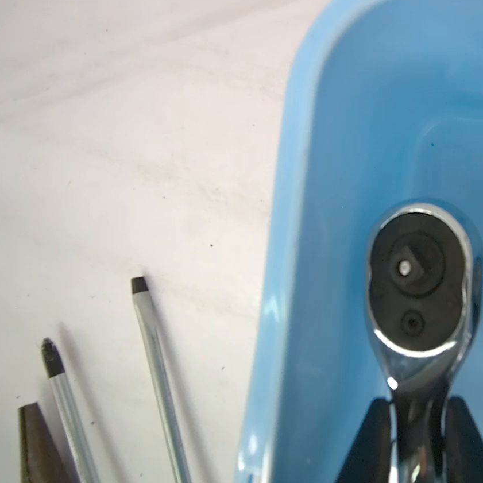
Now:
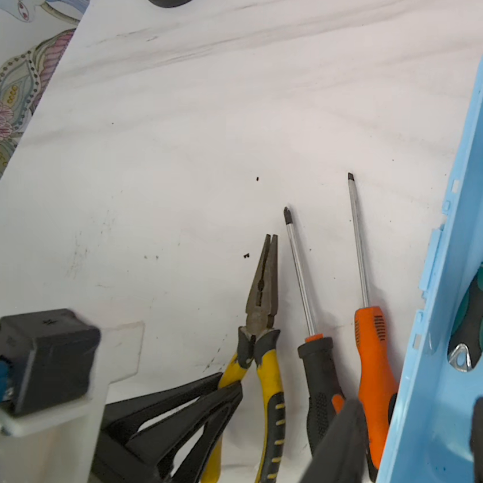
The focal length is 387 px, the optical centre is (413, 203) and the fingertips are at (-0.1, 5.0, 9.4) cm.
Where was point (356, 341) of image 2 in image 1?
out of view
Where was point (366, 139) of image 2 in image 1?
[156, 203]
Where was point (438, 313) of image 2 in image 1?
out of view
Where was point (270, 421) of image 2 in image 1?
out of view
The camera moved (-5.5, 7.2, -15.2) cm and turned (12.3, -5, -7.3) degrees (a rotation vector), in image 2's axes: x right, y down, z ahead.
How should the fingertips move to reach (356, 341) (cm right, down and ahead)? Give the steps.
Match in image 1: out of view, so can't triangulate
Depth ~ 26.6 cm
Right of the camera ~ -4.0 cm
Down from the camera ~ 9.0 cm
From the fingertips = (right, down, depth) - fingertips = (-4.0, 9.0, 26.6) - (-0.1, 5.0, 9.4) = (-3.9, 4.0, 17.2) cm
Is that point where the fingertips would close? no
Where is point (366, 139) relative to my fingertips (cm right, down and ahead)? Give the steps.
Match in image 1: (156, 203)
Lens distortion: small
Corrected for the turn = (156, 203) rotated by (-12.3, 5, 7.3) degrees = (196, 255)
Parallax in x = 196 - 366 = -170 px
Pixels from centre = 196 - 413 = -217 px
Depth = (focal length * move right - pixels from centre * move ahead) / parallax = (387 * (-5.5) - (-217) * (-15.2)) / (-170) = (-2128.5 - 3298.4) / (-170) = -5426.9 / (-170) = 31.9 cm
Right of the camera ~ -3.9 cm
Down from the camera ~ -4.9 cm
From the fingertips = (right, down, depth) - fingertips = (-3.9, -4.9, 31.9) - (-0.1, 5.0, 9.4) = (-3.8, -9.9, 22.5) cm
Is that point where the fingertips would close? no
